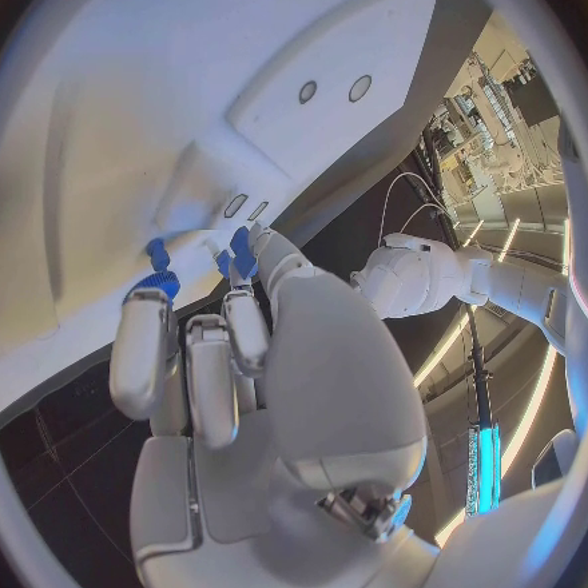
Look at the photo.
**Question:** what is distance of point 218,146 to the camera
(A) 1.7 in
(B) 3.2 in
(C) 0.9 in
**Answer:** B

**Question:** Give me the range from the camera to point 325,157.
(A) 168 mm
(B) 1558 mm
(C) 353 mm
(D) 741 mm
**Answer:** A

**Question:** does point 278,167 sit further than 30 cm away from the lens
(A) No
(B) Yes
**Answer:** A

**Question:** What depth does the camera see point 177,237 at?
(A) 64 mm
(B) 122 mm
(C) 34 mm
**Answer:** B

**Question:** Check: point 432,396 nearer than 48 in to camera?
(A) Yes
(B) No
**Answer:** B

